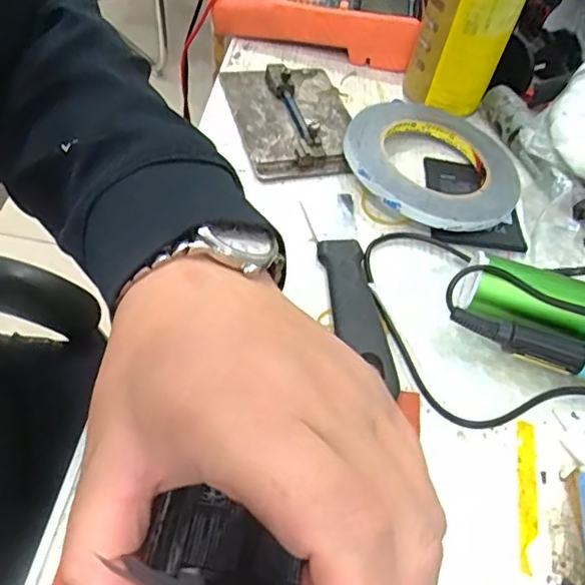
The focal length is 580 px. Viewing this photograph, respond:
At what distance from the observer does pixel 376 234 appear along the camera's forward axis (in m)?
0.375

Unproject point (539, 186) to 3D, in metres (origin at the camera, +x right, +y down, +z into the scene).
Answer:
(0.174, -0.075, 0.407)

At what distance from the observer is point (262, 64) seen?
1.592ft

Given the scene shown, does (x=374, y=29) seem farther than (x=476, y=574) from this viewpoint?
Yes

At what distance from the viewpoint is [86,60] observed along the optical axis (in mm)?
291

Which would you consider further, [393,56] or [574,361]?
[393,56]

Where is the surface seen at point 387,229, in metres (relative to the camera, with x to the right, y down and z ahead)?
(0.062, -0.041, 0.377)

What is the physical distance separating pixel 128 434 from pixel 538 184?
34.4 centimetres

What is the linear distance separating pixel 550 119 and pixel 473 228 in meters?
0.113

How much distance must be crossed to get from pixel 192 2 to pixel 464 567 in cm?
240.7

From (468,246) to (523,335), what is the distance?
3.18 inches

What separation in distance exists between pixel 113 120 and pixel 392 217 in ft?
0.631

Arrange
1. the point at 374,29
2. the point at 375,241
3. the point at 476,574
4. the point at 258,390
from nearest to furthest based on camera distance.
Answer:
the point at 258,390 → the point at 476,574 → the point at 375,241 → the point at 374,29

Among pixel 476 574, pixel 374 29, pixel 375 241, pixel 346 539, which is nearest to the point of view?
pixel 346 539

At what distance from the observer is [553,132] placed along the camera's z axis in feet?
1.345

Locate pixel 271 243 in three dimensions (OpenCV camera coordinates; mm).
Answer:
(-8, -20, 234)

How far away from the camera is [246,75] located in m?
0.462

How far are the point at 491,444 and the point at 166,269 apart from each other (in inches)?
7.36

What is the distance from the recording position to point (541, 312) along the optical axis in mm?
315

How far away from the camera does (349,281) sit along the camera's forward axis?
0.336 meters

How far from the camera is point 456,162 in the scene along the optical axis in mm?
428

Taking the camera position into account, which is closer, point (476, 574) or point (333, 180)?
point (476, 574)

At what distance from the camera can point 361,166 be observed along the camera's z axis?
1.227 ft
